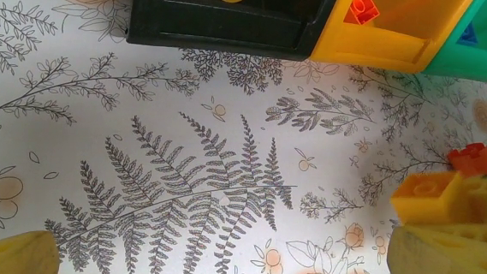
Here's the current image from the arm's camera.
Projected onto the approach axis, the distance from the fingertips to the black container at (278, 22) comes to 0.14 metres.
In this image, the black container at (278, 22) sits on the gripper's right.
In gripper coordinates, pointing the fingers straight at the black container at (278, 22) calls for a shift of 0.04 metres to the right and 0.04 metres up.
